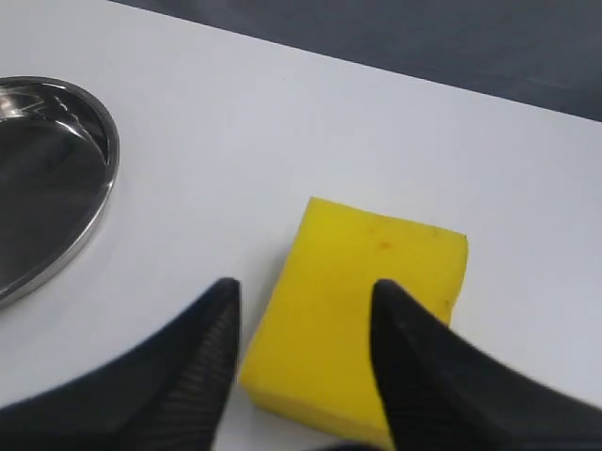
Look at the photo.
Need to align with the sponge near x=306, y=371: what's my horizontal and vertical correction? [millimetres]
3 mm to the right / 87 mm down
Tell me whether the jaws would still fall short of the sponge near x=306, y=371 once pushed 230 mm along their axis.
no
